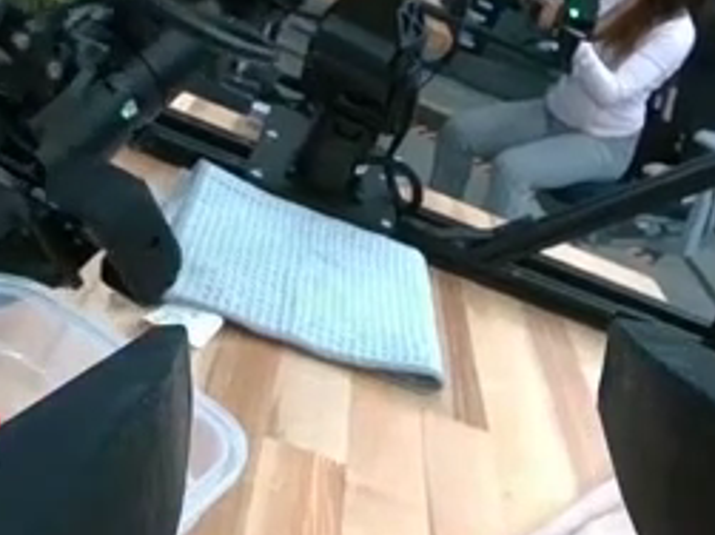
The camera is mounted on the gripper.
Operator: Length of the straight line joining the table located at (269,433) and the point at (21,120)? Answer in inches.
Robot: roughly 7.8 inches
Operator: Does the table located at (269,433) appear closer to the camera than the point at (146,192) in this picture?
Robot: no
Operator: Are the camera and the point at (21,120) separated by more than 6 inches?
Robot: yes
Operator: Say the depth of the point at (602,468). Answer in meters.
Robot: roughly 0.578 meters
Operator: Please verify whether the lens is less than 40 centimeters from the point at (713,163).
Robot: no
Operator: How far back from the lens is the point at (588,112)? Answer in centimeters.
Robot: roughly 242.6 centimeters
